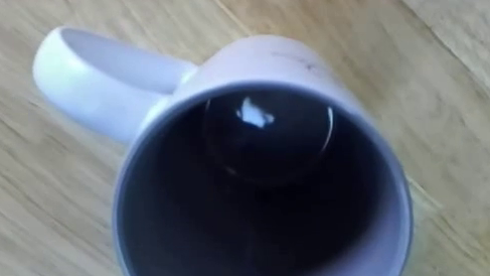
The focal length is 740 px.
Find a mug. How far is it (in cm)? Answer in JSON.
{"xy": [266, 220], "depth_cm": 31.0}
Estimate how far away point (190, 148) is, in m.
0.308
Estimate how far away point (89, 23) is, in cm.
30.5
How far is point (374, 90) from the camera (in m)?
0.323
